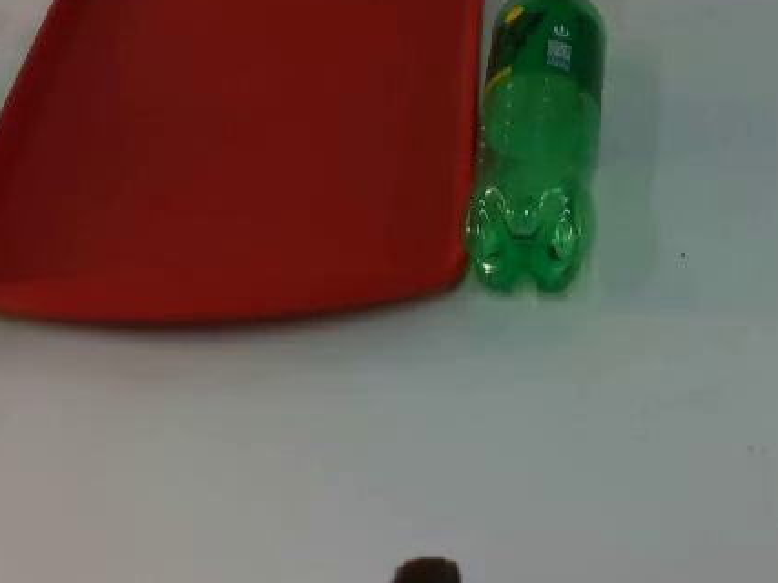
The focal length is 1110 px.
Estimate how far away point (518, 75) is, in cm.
53.1
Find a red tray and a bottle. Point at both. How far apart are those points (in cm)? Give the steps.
Red tray: pixel (232, 137), depth ≈ 59.9 cm
Bottle: pixel (532, 215), depth ≈ 48.1 cm
Offset in the image plane ≈ 16.8 cm
Depth offset = 59.9 - 48.1 = 11.8 cm
Straight-line distance = √(offset in the image plane² + depth offset²) = √(16.8² + 11.8²) = 20.5 cm
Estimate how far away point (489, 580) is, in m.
0.424
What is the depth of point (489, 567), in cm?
42.7
